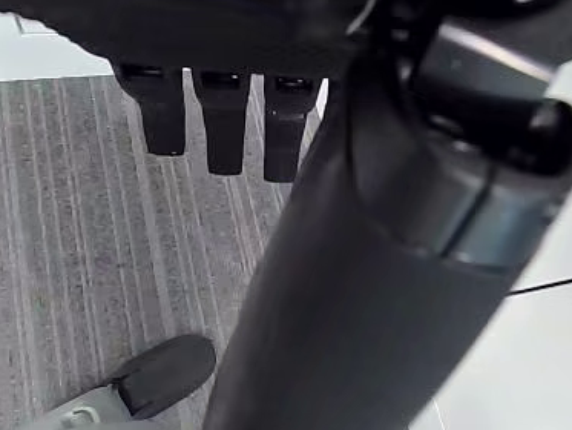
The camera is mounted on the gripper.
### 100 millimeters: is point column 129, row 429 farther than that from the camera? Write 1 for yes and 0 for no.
1

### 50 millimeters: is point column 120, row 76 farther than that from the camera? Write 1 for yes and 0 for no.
1

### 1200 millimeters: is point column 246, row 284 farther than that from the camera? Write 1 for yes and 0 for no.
0

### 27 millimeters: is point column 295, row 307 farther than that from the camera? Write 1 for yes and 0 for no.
1

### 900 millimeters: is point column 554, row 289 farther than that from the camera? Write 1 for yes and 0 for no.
0

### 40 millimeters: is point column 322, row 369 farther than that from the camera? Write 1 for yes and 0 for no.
1

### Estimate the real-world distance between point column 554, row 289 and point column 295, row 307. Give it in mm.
379 millimeters

